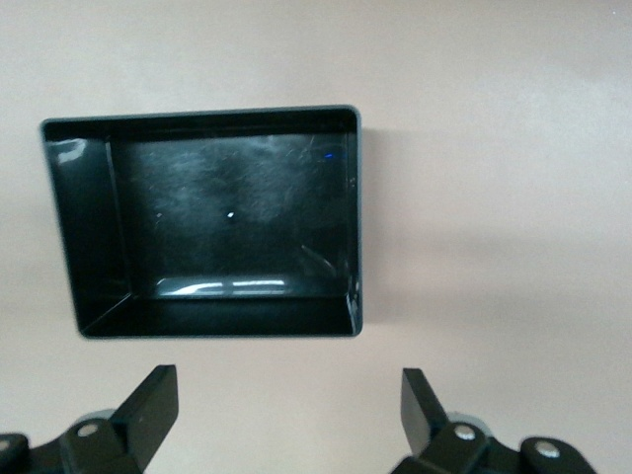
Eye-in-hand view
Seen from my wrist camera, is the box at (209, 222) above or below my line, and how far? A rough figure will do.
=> Go 0.04m up.
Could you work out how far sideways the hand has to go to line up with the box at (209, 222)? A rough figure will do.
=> I'd say 0.13m left.
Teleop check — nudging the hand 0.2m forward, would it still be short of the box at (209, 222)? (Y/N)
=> Y.
